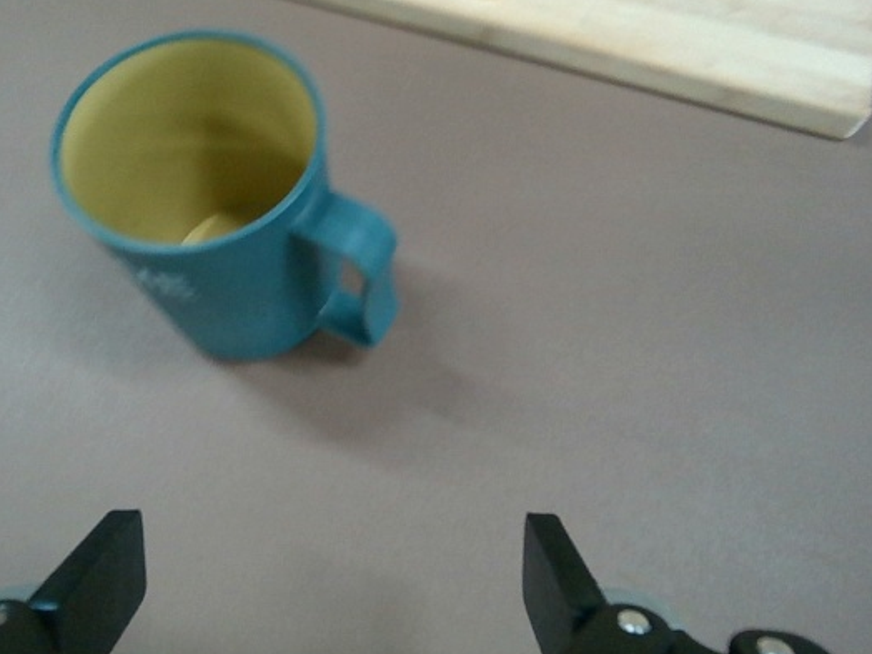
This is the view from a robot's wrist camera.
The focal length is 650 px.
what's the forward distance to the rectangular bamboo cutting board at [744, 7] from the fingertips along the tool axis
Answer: 165 mm
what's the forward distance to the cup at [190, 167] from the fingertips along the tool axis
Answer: 102 mm
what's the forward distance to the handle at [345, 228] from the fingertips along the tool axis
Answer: 34 mm
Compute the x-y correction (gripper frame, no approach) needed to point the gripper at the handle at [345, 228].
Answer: right 2 mm / up 83 mm
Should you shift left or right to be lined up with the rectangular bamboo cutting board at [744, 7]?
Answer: right
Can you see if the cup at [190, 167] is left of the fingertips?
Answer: yes
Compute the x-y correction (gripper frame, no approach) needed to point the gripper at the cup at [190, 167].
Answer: left 63 mm / up 109 mm
